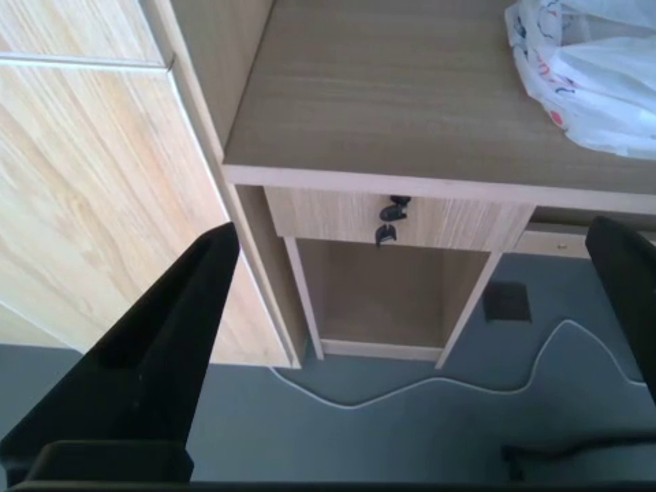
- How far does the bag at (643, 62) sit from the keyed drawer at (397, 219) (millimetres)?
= 266
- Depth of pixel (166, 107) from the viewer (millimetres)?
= 387
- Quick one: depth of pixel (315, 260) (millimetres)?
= 802
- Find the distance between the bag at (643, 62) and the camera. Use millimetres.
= 377
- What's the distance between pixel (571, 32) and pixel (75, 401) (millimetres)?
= 649
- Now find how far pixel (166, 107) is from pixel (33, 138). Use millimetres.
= 144
